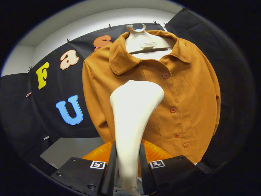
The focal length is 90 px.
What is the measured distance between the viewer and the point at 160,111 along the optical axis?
22.7cm

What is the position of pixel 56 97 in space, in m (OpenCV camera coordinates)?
(-0.796, -0.013, 0.718)

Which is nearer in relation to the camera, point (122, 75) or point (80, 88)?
point (122, 75)

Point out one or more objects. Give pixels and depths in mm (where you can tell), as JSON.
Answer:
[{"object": "white steamer", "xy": [133, 108], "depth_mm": 124}, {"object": "brown jacket", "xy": [169, 89], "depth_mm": 217}, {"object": "white hanger", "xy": [146, 45]}]

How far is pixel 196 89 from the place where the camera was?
212mm

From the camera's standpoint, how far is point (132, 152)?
10.0 cm

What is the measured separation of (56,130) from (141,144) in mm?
1214

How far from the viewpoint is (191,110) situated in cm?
21.7

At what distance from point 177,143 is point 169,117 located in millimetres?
117

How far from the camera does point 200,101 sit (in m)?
0.213

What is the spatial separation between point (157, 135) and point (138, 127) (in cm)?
15.5

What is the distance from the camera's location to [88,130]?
80.5cm

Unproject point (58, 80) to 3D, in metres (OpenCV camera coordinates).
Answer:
(-0.763, -0.226, 0.698)

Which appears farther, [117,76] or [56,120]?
[56,120]

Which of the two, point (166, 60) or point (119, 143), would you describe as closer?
point (119, 143)

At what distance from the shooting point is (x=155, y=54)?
21.1cm

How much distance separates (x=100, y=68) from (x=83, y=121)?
0.779 metres

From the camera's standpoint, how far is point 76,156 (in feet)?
0.849
